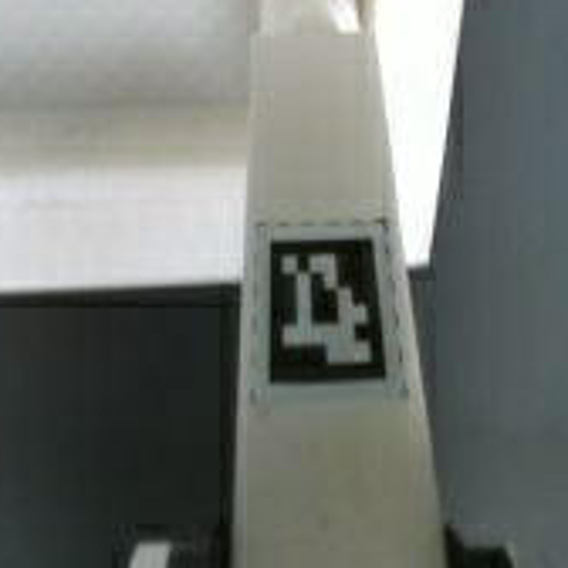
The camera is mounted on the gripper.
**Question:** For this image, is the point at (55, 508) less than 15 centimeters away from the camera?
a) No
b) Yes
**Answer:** a)

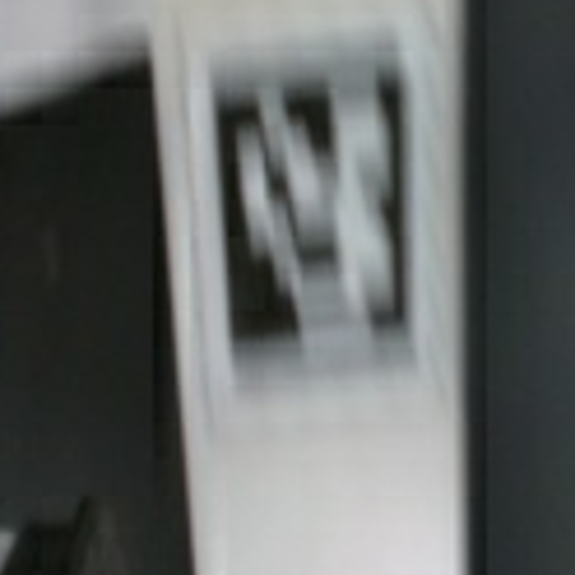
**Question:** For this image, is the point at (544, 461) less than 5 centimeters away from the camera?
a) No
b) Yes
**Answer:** a)

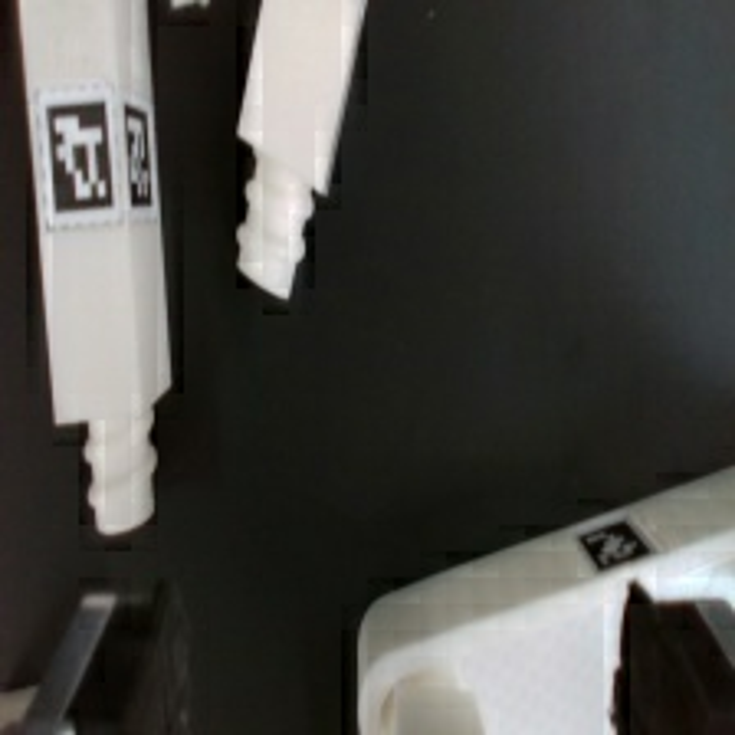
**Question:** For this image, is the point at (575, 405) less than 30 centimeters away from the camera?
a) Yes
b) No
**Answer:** a)

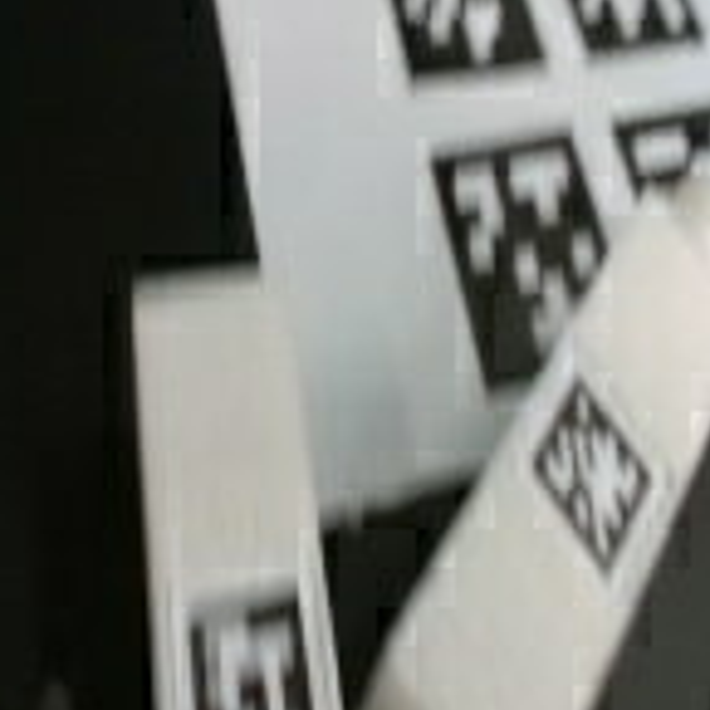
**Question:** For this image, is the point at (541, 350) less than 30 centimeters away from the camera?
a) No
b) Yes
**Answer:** b)

